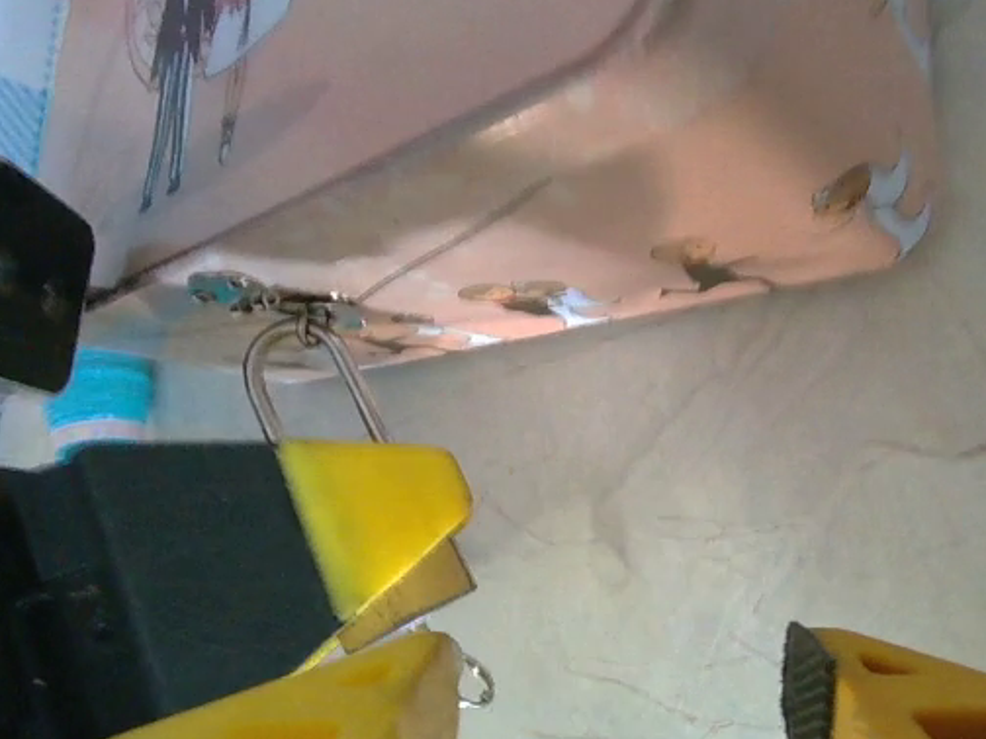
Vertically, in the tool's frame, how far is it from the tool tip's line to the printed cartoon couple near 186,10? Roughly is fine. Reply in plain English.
The tool-frame vertical offset from the gripper line to the printed cartoon couple near 186,10 comes out to 3 in up.
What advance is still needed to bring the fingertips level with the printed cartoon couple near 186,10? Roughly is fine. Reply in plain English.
The approach depth from the fingertips to the printed cartoon couple near 186,10 is about 5 in.
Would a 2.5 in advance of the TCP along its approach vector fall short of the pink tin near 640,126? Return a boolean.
False
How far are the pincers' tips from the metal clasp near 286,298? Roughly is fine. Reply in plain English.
The distance separating the metal clasp near 286,298 from the fingertips is 5 in.
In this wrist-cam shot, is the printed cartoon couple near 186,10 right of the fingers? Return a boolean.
False
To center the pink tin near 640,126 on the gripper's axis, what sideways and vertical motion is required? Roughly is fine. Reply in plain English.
Before approaching the pink tin near 640,126, the arm must first move 0 in to the right and 2 in up.
